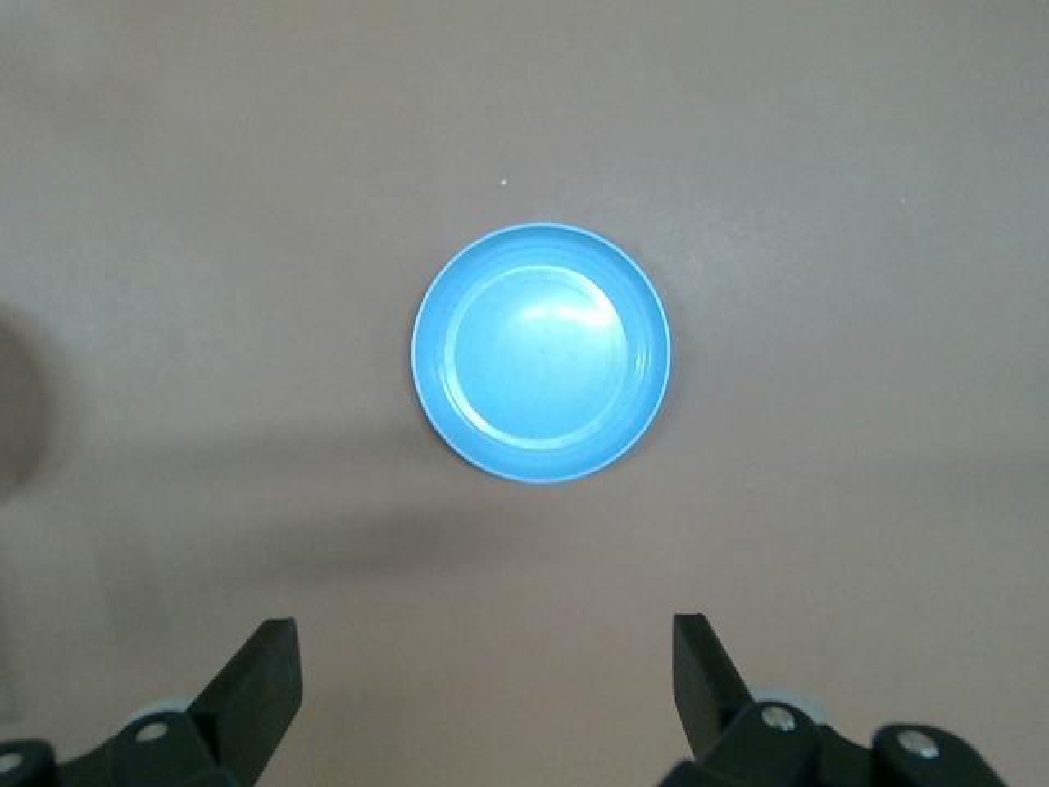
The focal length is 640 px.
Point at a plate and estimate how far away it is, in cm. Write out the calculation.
Pixel: (541, 340)
Endpoints: (540, 223), (540, 482)
Span in the image = 482 − 223 = 259 px
True span ≈ 19.8 cm
Distance = focal length × true span / span in the image = 640 × 19.8 / 259 = 48.9 cm
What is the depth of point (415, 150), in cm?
49.3
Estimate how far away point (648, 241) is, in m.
0.497
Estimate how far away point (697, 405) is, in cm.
50.6
